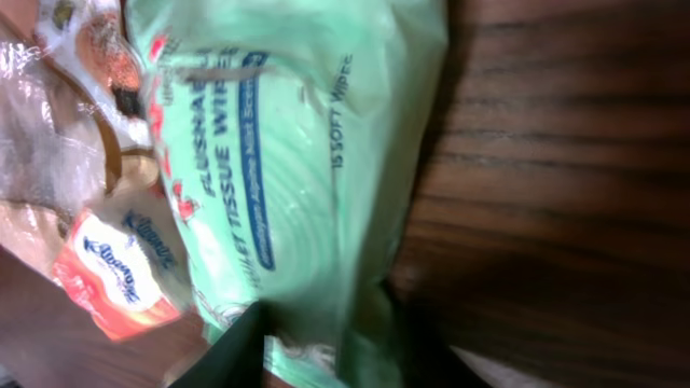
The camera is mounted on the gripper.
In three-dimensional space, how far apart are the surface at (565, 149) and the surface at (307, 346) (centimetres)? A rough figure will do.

7 cm

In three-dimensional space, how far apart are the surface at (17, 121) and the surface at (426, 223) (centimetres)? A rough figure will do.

16 cm

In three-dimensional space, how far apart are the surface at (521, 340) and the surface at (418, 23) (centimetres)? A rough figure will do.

7 cm

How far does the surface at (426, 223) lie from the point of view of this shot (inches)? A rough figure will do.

3 in

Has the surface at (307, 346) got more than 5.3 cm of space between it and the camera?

Yes

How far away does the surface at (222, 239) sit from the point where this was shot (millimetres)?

82 mm

